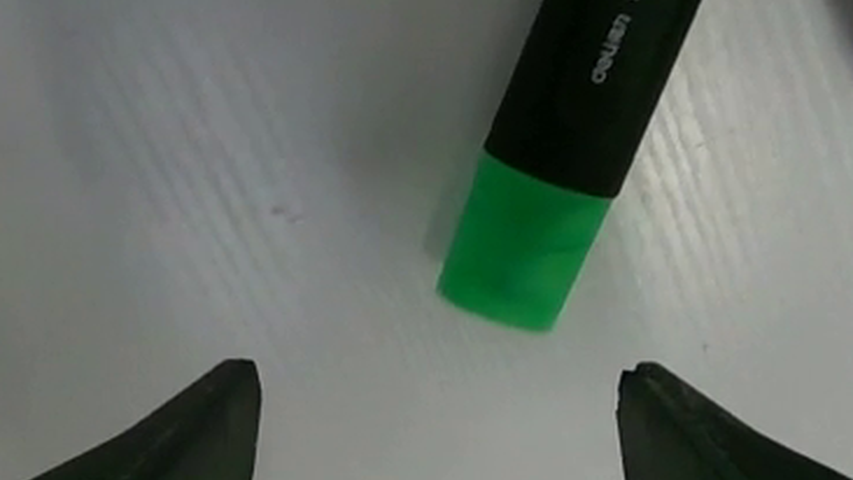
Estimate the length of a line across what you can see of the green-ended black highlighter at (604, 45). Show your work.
Physical size ≈ 2.6 cm
Edge pixels: (537, 18), (671, 73)
Size in the image = √((671 - 537)² + (73 - 18)²) = 145 px
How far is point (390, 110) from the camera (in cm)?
17.9
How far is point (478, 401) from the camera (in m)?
0.208
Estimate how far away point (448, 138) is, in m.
0.181
